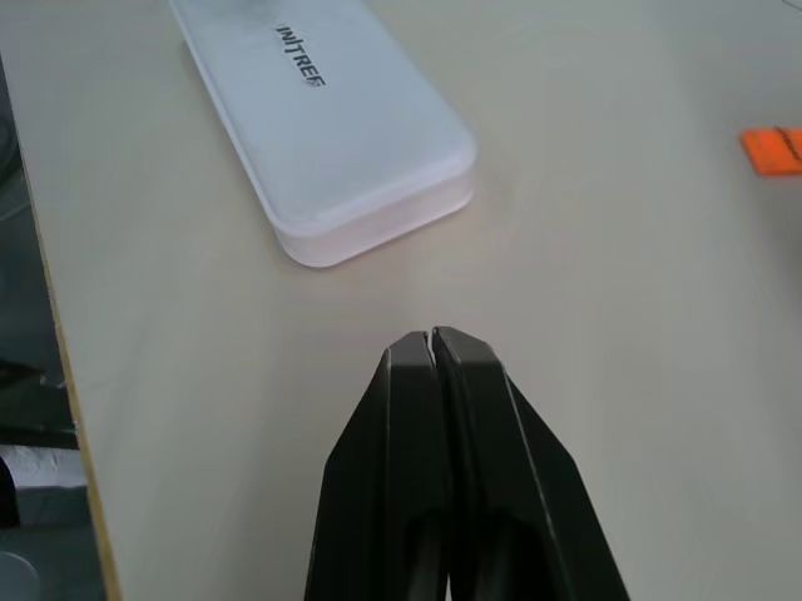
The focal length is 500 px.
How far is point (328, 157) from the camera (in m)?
0.153
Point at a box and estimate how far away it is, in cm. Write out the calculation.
Location: (328, 118)
Edge pixels: (233, 143), (410, 59)
Size in pixels = √((410 − 233)² + (143 − 59)²) = 196 px
Actual size ≈ 6.9 cm
Depth = focal length × actual size ÷ size in pixels = 500 × 6.9 ÷ 196 = 17.6 cm
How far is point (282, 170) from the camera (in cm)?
15.1
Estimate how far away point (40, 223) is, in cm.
18.5
